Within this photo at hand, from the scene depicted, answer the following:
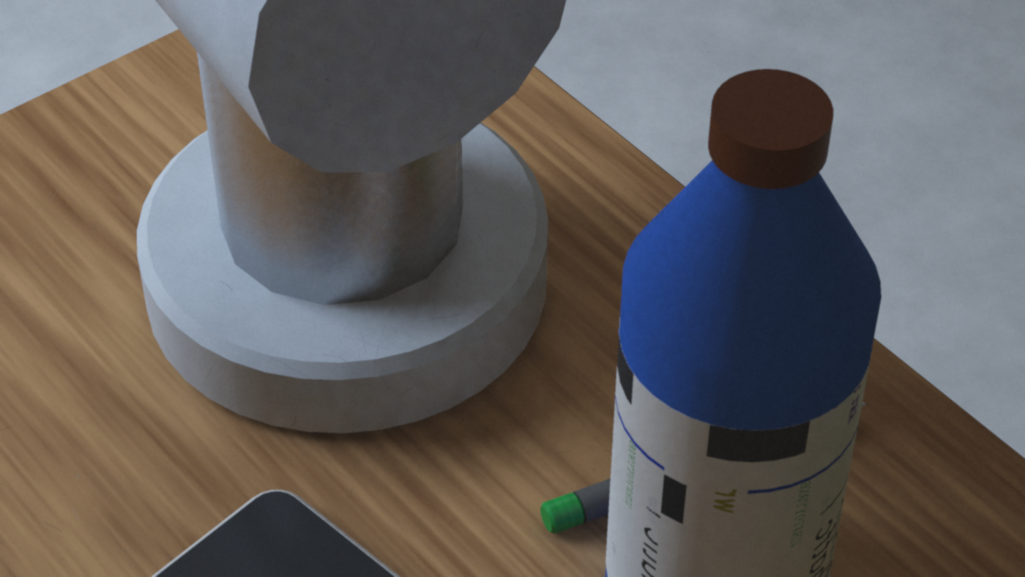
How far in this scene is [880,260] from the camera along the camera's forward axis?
5.368 ft

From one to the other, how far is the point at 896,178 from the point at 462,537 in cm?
107.3

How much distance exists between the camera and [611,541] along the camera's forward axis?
642 mm

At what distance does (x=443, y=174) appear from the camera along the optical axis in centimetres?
69.8

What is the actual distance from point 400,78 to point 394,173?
5.8cm

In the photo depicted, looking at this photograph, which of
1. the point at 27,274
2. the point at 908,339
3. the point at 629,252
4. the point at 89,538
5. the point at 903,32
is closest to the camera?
the point at 629,252

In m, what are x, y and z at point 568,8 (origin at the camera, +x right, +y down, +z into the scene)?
(0.048, -0.242, 1.843)

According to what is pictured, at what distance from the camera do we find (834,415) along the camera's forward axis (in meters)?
0.570

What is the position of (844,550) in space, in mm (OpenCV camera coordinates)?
(107, 84, 685)

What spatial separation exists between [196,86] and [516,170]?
0.510ft

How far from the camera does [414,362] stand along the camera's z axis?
27.45 inches

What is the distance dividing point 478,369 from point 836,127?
1.070m

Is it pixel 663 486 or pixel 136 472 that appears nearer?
pixel 663 486

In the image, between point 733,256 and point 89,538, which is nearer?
point 733,256

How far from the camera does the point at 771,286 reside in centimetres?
53.9

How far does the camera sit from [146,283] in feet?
2.371

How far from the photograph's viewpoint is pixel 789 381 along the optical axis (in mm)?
549
